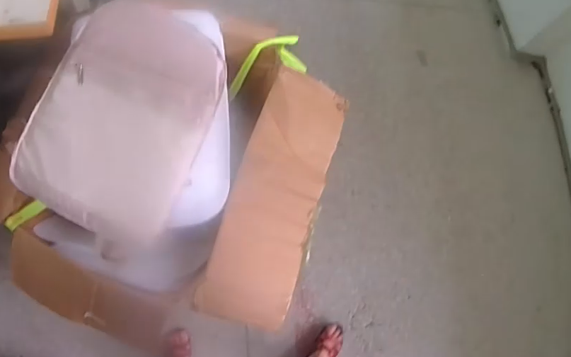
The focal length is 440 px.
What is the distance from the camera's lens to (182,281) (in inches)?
35.59

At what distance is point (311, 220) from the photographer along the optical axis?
944 mm

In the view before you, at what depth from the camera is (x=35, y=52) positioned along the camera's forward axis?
112.4cm

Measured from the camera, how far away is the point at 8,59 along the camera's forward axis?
1.112 m

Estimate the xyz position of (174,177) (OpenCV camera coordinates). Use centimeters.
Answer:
(-16.6, 0.0, 63.8)

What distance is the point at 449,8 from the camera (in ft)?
5.390

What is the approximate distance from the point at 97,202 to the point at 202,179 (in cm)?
16.6

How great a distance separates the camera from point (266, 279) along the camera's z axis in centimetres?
87.0

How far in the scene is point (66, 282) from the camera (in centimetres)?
79.7

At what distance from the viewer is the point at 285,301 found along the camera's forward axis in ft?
2.934

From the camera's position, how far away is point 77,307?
2.718 ft

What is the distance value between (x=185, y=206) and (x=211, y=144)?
103 millimetres

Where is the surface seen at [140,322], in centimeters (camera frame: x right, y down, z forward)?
(-29.7, 30.8, 84.5)

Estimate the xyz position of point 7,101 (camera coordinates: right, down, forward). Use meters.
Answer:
(-0.855, -0.231, 1.129)
